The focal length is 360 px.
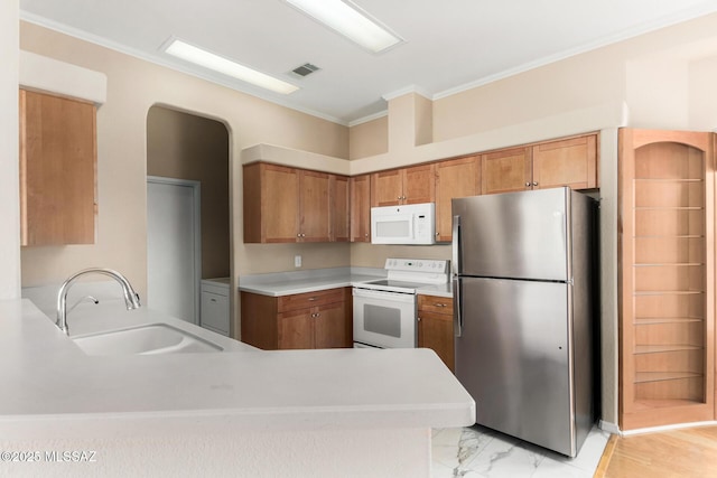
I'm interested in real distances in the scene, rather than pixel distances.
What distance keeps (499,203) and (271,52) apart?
6.98 ft

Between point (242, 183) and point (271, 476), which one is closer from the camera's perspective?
point (271, 476)

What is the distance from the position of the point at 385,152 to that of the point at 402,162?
0.61 meters

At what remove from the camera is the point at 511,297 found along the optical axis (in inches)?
93.0

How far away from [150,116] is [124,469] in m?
4.22

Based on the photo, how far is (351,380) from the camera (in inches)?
22.0

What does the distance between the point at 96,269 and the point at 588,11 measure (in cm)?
324

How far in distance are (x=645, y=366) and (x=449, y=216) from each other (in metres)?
1.85

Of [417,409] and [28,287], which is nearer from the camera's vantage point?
[417,409]

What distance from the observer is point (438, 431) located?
2.54 m

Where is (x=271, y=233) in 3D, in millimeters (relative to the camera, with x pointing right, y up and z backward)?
(-828, 53, -3479)

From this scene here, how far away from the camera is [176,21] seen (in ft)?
8.27

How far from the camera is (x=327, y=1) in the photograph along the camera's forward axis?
2.34 meters

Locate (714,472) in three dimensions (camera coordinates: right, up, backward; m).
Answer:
(1.97, -1.30, -2.02)

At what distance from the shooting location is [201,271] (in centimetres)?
438

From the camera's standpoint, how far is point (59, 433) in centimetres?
43

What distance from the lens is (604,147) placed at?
2.50 m

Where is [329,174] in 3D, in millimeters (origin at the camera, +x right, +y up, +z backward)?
(-317, 722, -4055)

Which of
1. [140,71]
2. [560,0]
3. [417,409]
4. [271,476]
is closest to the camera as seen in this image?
[417,409]

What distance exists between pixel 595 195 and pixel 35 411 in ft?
10.7

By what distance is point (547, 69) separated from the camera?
10.2ft

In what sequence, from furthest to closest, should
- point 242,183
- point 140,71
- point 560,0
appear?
point 242,183
point 140,71
point 560,0
